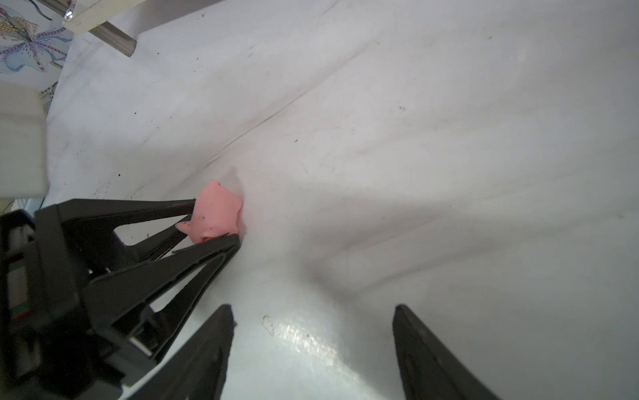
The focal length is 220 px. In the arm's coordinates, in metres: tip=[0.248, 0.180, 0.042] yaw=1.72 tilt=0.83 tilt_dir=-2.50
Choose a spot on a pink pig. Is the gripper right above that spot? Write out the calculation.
Pink pig: at (214, 220)
Spot straight below the gripper: (340, 304)
Gap right in the image ≈ -0.076 m
Gap up in the image ≈ 0.044 m
Image right, in the arm's axes = (cos(yaw), sin(yaw)) = (cos(1.72), sin(1.72)) = (-0.149, 0.989)
Image up, in the arm's axes = (-sin(yaw), cos(yaw)) = (-0.989, -0.149)
Move = gap right · image right + gap up · image up = -0.076 · (-0.149, 0.989) + 0.044 · (-0.989, -0.149) = (-0.032, -0.082) m
Goal = tip + move = (0.248, 0.180) + (-0.032, -0.082) = (0.216, 0.098) m
Length of the move = √((-0.032)² + (-0.082)²) = 0.088 m
Lined up (within 0.02 m)? 0.088 ≥ 0.02, so no
